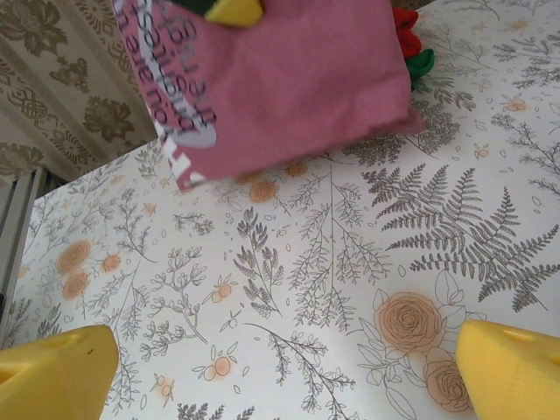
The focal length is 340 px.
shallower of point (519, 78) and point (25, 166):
point (519, 78)
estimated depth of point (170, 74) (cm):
25.5
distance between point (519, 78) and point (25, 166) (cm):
62.6
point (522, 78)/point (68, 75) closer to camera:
point (522, 78)
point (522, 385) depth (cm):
7.0
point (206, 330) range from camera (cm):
25.6
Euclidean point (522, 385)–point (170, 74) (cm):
26.7
